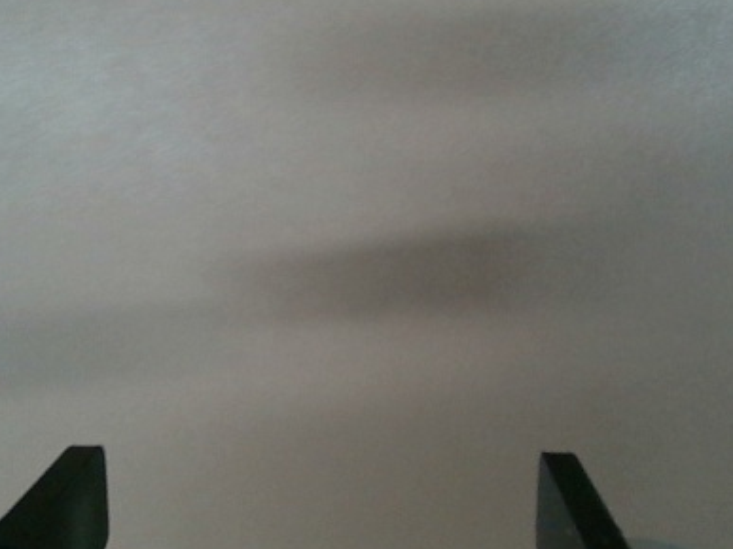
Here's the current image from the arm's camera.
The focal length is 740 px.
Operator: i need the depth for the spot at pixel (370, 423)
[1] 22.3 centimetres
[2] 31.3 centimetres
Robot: 2
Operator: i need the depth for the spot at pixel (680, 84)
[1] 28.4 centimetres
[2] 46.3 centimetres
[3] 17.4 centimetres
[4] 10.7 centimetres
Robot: 1
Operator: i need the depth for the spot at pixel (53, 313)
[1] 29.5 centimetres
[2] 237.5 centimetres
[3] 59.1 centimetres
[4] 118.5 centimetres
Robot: 1
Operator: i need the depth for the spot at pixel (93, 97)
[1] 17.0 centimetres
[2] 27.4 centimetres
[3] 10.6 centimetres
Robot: 2
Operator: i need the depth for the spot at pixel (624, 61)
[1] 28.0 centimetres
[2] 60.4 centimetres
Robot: 1
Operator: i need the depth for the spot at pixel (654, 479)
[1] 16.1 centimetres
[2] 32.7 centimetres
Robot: 2
